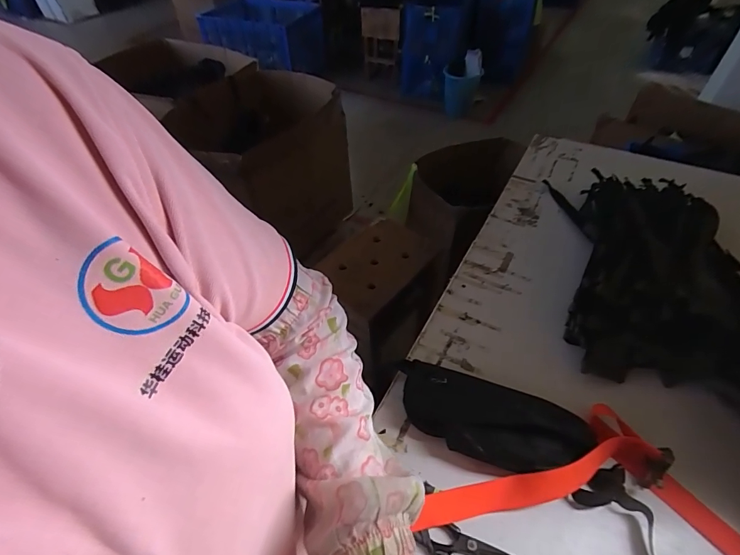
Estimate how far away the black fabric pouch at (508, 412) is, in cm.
57.0
